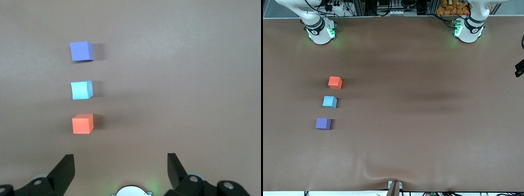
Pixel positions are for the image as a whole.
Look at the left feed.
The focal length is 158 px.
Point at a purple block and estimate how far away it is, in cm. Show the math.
Position in the image: (81, 51)
Opposite edges: (71, 52), (93, 50)
Size in pixels = sqrt((93 - 71)**2 + (52 - 50)**2) = 22 px
Actual size ~ 7.7 cm
Depth = focal length * actual size / size in pixels = 158 * 7.7 / 22 = 55.3 cm
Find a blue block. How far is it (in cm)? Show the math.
Position in the image: (81, 90)
Opposite edges: (71, 91), (92, 89)
Size in pixels = sqrt((92 - 71)**2 + (91 - 89)**2) = 21 px
Actual size ~ 7.6 cm
Depth = focal length * actual size / size in pixels = 158 * 7.6 / 21 = 57.2 cm
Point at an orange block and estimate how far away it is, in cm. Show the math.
Position in the image: (82, 124)
Opposite edges: (72, 123), (93, 123)
Size in pixels = 93 - 72 = 21 px
Actual size ~ 8.2 cm
Depth = focal length * actual size / size in pixels = 158 * 8.2 / 21 = 61.7 cm
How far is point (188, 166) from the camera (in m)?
0.673
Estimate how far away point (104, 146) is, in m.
0.665
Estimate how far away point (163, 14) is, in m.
0.551
